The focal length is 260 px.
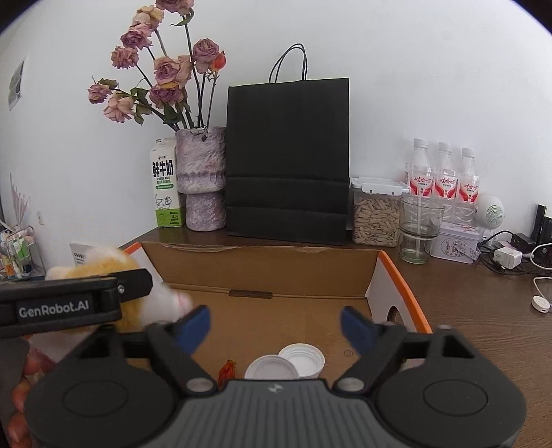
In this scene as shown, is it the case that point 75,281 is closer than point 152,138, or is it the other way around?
point 75,281

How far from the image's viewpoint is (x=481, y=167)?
0.443 m

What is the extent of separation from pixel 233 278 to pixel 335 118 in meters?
0.331

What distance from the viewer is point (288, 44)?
46.7cm

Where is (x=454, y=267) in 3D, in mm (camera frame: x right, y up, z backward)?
(330, -35, -393)

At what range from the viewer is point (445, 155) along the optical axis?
443 mm

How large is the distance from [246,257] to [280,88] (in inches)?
13.67

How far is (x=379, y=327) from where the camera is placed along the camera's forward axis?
0.092 metres

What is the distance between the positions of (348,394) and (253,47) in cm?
69.3

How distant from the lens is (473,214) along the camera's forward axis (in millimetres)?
452

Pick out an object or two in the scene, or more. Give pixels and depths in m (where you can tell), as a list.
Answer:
- tin [455, 245]: 0.408 m
- milk carton [166, 193]: 0.595 m
- black paper bag [286, 159]: 0.474 m
- glass [419, 231]
- small red-orange scrap [228, 370]: 0.202 m
- toy [104, 269]: 0.134 m

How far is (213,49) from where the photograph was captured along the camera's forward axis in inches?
14.30

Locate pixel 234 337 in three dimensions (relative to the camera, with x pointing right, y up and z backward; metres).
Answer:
(-0.046, -0.096, -0.262)

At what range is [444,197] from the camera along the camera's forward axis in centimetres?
46.0

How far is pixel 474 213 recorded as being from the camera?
453mm

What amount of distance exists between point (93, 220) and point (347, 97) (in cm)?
101.2

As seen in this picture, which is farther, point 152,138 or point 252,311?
point 152,138

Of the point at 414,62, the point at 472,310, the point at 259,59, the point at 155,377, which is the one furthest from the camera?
the point at 259,59
